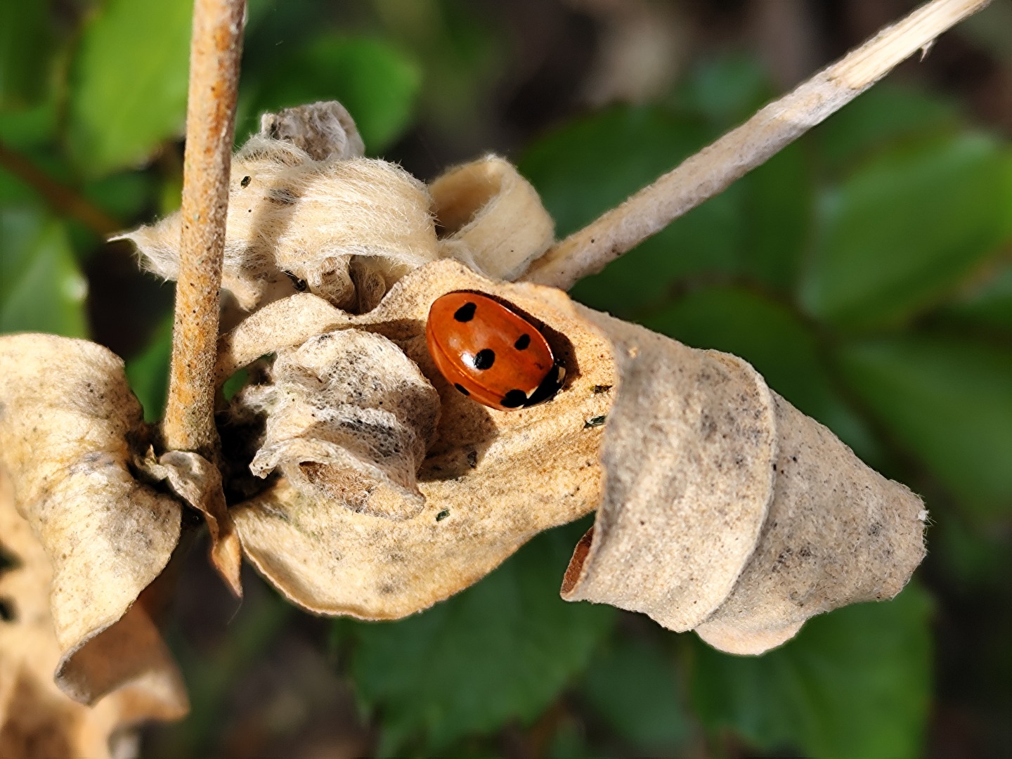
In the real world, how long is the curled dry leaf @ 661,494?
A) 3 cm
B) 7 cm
A)
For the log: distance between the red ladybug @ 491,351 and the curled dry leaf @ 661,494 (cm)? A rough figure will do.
1 cm
